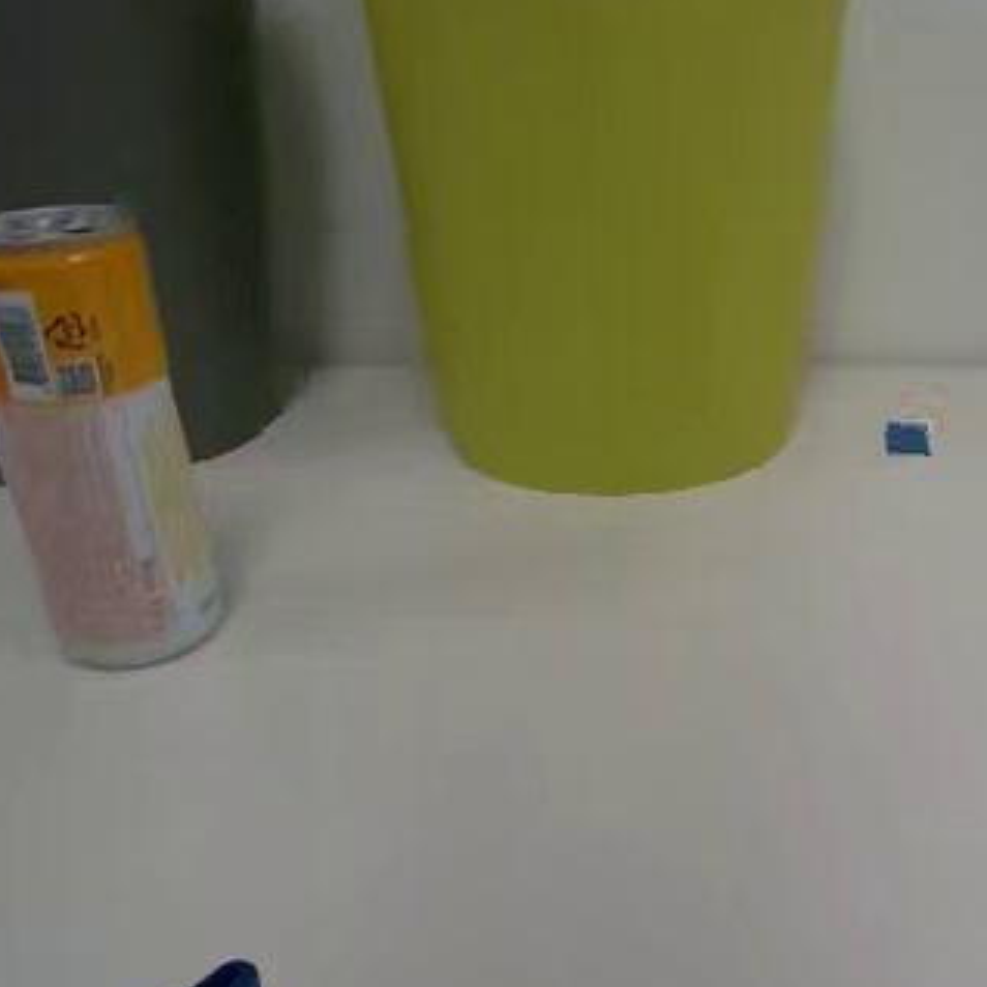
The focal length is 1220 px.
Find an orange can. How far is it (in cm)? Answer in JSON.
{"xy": [63, 342], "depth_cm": 33.1}
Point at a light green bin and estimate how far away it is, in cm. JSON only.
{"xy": [606, 128], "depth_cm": 42.5}
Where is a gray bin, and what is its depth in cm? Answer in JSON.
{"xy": [32, 32], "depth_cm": 42.9}
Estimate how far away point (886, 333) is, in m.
0.638
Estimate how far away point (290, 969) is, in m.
0.274
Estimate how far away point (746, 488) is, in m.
0.507
